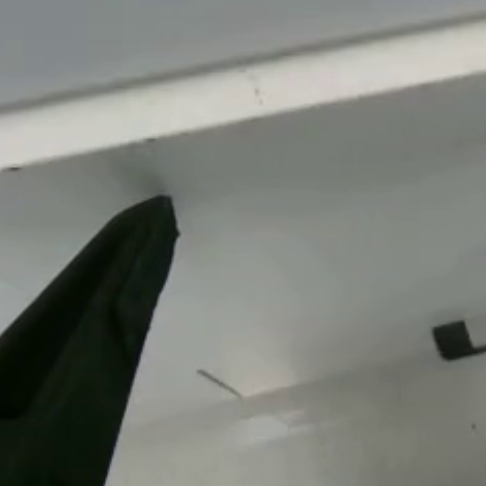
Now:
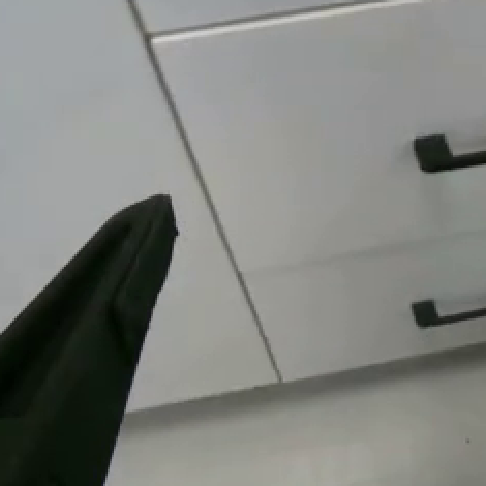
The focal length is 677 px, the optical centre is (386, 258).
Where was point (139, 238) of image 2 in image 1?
on the gripper
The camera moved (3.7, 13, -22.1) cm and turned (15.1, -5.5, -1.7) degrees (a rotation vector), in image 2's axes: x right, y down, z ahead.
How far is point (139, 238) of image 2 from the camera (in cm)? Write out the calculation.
Same point in image 1: it moves with the camera, so can't triangulate
Estimated depth ≈ 11.4 cm
